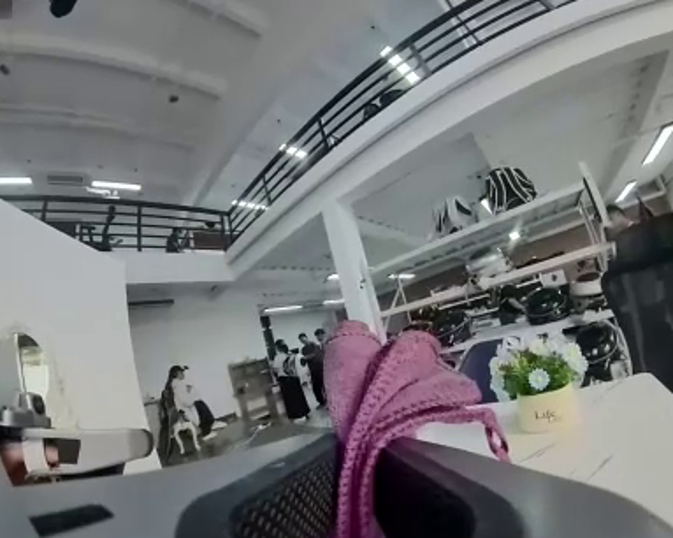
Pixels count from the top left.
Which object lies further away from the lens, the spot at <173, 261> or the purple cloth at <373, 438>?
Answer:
the spot at <173, 261>
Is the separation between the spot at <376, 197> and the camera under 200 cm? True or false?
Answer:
false
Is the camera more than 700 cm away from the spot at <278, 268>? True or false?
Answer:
false
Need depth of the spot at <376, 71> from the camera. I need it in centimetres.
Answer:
259.6 cm
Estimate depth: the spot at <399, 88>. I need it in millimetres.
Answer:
2438 mm
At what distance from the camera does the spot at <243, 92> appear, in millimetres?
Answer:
4143 mm
